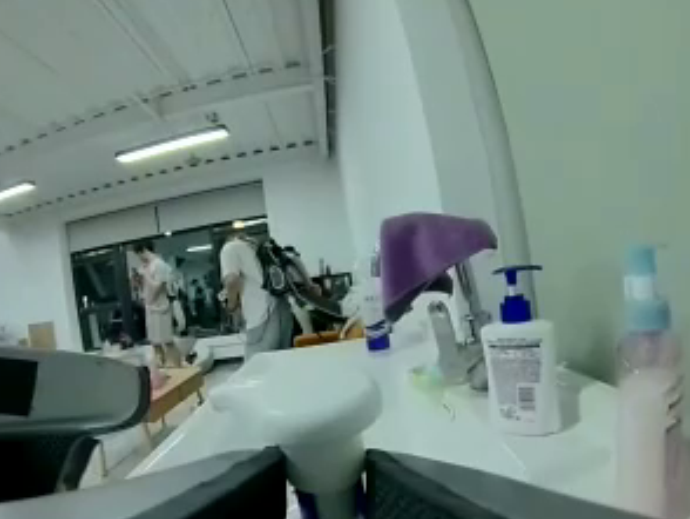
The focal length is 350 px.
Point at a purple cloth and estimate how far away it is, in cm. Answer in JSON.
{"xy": [418, 245], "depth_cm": 47.2}
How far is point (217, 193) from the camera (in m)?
3.842
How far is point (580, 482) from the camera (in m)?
0.228
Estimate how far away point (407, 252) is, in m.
0.477
